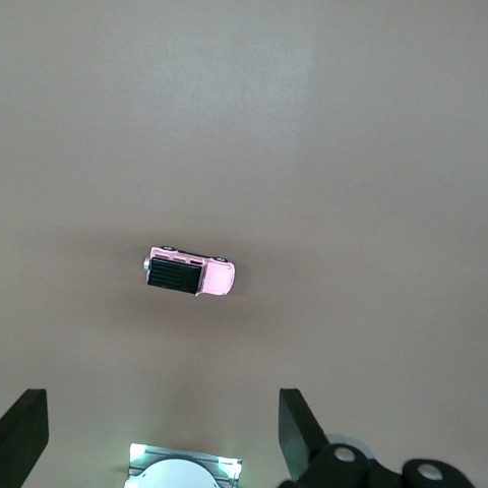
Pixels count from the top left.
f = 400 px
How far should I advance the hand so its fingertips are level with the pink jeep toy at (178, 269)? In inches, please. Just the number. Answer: 15.0
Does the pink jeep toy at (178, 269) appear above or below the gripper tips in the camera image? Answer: above
